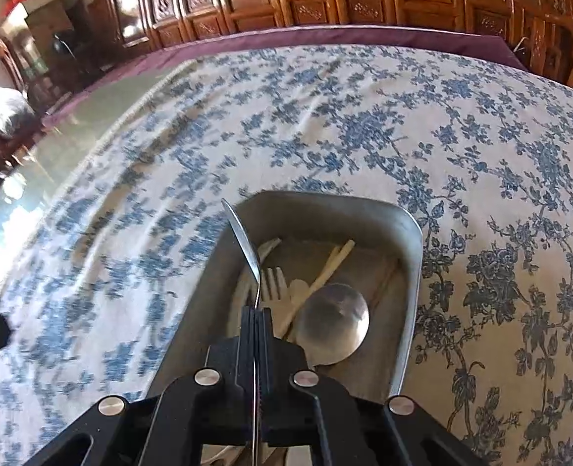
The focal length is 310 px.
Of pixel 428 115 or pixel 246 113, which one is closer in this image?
pixel 428 115

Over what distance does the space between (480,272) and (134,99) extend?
65.7cm

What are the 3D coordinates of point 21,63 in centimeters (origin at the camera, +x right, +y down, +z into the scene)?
(-149.3, -102.5, 104.9)

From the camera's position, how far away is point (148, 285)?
24.2 centimetres

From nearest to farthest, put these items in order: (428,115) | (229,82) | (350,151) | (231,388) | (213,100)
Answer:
(231,388)
(350,151)
(428,115)
(213,100)
(229,82)

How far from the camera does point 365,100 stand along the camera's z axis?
1.182 ft

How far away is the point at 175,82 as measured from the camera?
1.743ft

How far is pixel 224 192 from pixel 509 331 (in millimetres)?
280

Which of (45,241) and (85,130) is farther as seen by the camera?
(85,130)

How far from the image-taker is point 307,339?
6.97 inches

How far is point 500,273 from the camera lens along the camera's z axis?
0.193 metres

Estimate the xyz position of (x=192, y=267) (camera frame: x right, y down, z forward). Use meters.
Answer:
(-0.079, 0.029, 0.248)

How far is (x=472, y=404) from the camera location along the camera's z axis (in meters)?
0.144

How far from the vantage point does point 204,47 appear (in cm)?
106.6

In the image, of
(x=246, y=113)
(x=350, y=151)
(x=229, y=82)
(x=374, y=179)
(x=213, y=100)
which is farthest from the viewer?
(x=229, y=82)

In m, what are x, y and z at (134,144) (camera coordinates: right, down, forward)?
(-0.228, -0.138, 0.411)

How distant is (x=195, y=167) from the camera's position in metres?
0.335

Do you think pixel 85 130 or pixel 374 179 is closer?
pixel 374 179

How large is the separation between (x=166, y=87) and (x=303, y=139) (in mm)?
377

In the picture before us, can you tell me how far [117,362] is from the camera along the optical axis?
202mm

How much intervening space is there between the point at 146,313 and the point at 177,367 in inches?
3.58

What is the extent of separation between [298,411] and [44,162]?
0.694 metres

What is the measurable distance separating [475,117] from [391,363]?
0.314 metres
